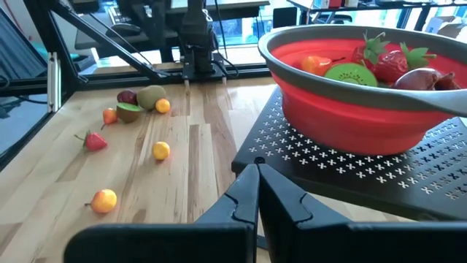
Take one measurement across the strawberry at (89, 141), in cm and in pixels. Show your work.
Physical size ≈ 3.4 cm
Edge pixels: (83, 146), (98, 134)
Apparent size = √((98 − 83)² + (146 − 134)²) = 19 px
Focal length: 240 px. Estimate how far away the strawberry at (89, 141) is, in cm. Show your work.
Distance = focal length × physical size ÷ apparent size = 240 × 3.4 ÷ 19 = 42.9 cm
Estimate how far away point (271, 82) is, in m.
0.68
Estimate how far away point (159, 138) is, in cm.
47.0
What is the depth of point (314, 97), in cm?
17.6
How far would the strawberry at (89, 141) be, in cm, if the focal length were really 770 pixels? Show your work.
Distance = focal length × physical size ÷ apparent size = 770 × 3.4 ÷ 19 = 137.8 cm
